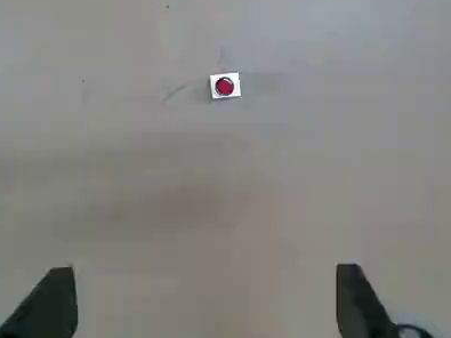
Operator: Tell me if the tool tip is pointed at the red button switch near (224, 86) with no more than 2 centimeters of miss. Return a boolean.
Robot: False
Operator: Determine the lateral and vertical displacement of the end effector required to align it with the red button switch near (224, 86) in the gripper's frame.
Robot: Shift 0.6 centimeters to the left and 4.3 centimeters up.
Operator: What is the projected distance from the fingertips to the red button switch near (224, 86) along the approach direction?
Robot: 40.3 centimeters more.
